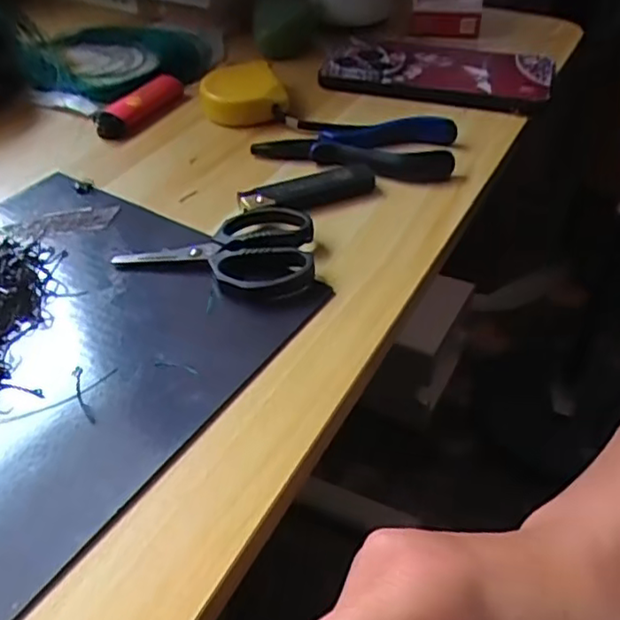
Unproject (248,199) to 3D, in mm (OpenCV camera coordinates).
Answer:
(-33, -60, 348)

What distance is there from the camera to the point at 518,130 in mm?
439

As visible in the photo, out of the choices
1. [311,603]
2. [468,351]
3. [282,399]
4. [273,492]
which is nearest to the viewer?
[273,492]

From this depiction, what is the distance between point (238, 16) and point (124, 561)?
1.555 ft

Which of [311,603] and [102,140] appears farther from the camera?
[311,603]

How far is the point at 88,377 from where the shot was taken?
27.2cm

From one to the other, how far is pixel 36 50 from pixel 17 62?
1.17 inches

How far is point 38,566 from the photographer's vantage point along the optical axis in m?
0.212

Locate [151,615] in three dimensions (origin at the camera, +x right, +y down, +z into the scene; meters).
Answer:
(-0.049, 0.095, 0.200)

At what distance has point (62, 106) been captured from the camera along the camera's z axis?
0.454 meters

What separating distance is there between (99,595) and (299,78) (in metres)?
0.385

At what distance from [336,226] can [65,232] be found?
0.146 meters

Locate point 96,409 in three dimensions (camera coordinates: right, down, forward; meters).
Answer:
(-0.086, 0.040, 0.259)

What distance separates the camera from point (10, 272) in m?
0.300

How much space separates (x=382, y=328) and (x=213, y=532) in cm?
12.1

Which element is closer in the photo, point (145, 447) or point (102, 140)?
point (145, 447)

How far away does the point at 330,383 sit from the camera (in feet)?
0.893

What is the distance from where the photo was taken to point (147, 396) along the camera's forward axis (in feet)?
0.870

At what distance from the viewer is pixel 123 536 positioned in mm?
218

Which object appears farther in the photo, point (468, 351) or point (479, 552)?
point (468, 351)

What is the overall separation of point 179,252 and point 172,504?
0.140 m

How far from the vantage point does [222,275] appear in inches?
12.07

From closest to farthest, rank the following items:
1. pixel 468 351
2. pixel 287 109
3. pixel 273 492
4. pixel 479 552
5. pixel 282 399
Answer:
pixel 479 552
pixel 273 492
pixel 282 399
pixel 287 109
pixel 468 351
